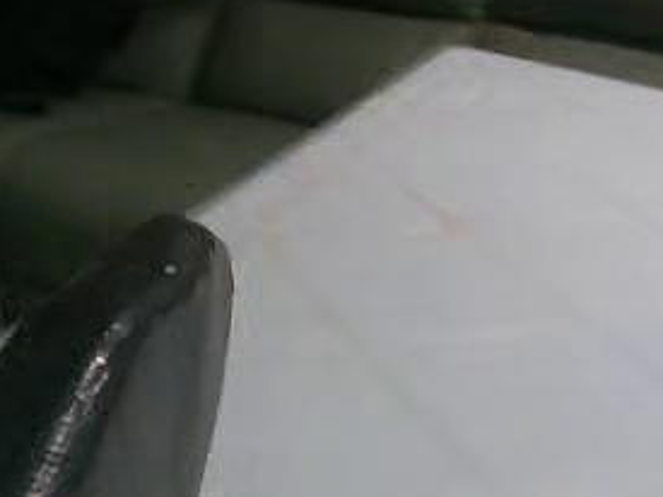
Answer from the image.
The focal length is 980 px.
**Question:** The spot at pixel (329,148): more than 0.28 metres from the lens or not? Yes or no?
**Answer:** yes

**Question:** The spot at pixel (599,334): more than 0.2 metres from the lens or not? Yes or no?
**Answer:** yes

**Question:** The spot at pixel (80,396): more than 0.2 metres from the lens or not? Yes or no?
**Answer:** no

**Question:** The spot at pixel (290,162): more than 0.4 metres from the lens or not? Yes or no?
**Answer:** yes

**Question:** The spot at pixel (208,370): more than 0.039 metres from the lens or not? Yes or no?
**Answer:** yes

